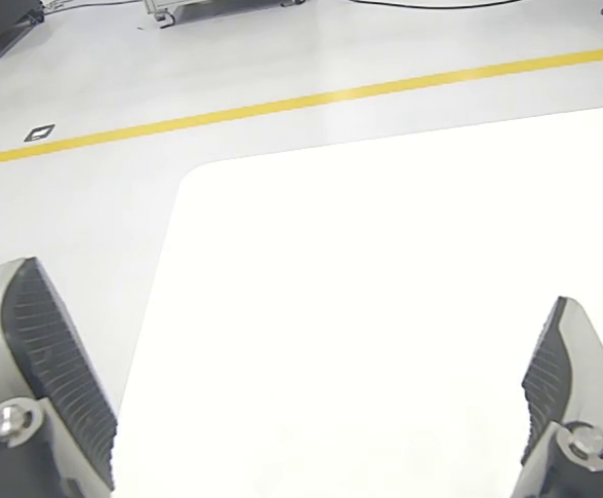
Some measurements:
Question: Looking from the camera, how much further away is point [504, 154] than point [387, 392] in m?
Answer: approximately 0.14 meters

Question: Range to point [344, 102] in m?
Answer: approximately 2.01 meters

Question: Give an estimate of the distance between point [550, 77] and point [326, 247]. Report lengths in m.
Answer: approximately 1.87 meters

Question: Which of point [550, 77] and point [424, 50] is at the front, depth-wise?
Answer: point [550, 77]

Question: depth of point [330, 73]
Report lengths in m.
Answer: approximately 2.22 meters

Question: Between point [330, 73] and point [504, 154], how far is it in m?
Answer: approximately 1.94 meters

